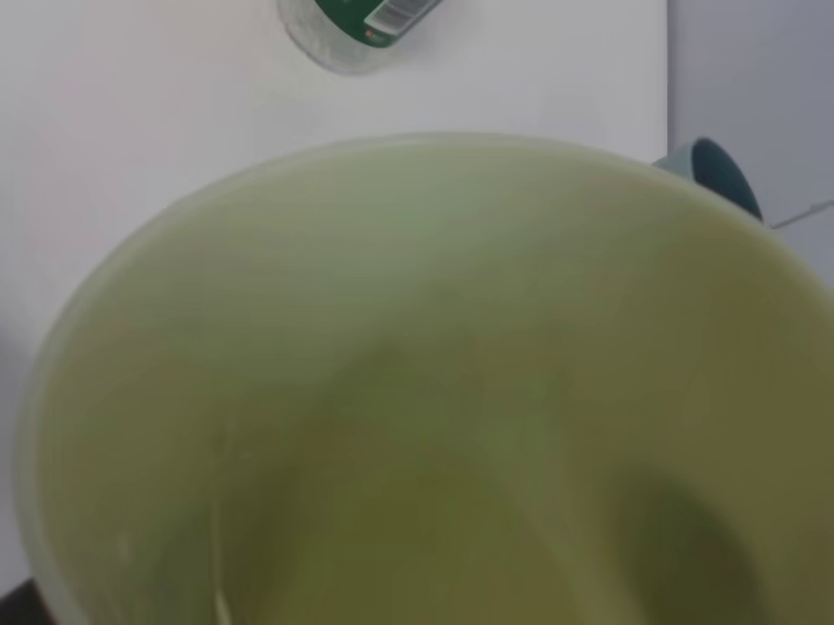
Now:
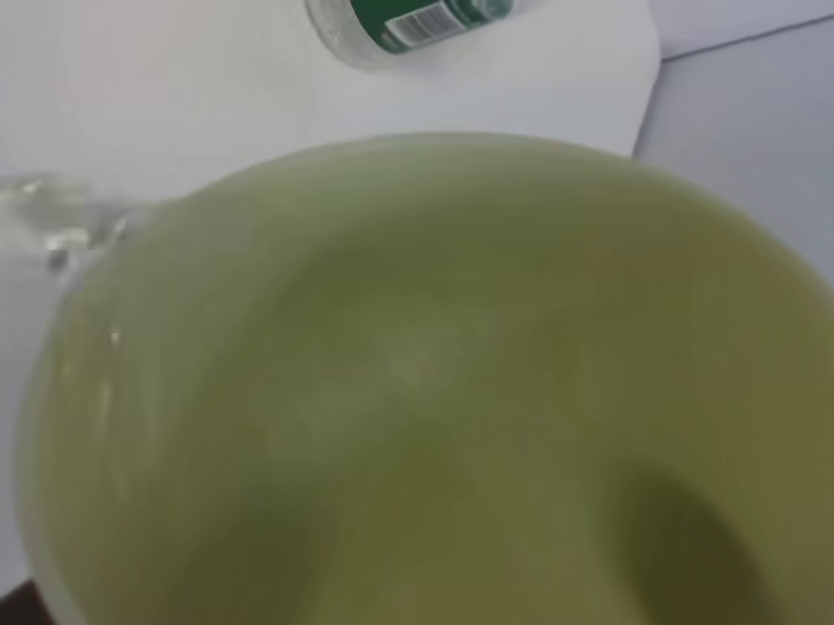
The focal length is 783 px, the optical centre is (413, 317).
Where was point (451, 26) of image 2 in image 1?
[427, 1]
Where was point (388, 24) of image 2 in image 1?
[367, 19]
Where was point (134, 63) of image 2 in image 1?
[145, 135]
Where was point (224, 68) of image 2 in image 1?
[228, 114]
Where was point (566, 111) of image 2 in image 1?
[575, 48]
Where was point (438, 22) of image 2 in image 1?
[413, 2]
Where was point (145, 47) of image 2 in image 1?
[150, 118]
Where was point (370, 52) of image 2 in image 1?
[357, 53]
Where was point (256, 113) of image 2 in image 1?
[270, 146]
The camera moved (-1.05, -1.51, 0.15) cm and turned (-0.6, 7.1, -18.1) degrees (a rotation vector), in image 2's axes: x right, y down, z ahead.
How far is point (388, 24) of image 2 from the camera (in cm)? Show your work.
Match in image 1: (367, 19)
Lens distortion: small
Corrected for the turn = (367, 19) rotated by (0.6, -7.1, 18.1) degrees = (368, -7)
Parallax in y = -7 − 24 = -31 px
Pixels from centre = -7 − 317 = -324 px
Depth = (focal length × move down − pixels from centre × move ahead) ÷ parallax = (783 × (-1.51) − (-324) × 0.15) ÷ (-31) = (-1182.33 − (-48.6)) ÷ (-31) = -1133.73 ÷ (-31) = 36.6 cm
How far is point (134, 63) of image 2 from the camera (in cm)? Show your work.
Match in image 1: (145, 135)
Lens distortion: small
Corrected for the turn = (145, 135) rotated by (0.6, -7.1, 18.1) degrees = (108, 24)
Parallax in y = 24 − 63 = -39 px
Pixels from centre = 24 − 317 = -293 px
Depth = (focal length × move down − pixels from centre × move ahead) ÷ parallax = (783 × (-1.51) − (-293) × 0.15) ÷ (-39) = (-1182.33 − (-43.95)) ÷ (-39) = -1138.38 ÷ (-39) = 29.2 cm
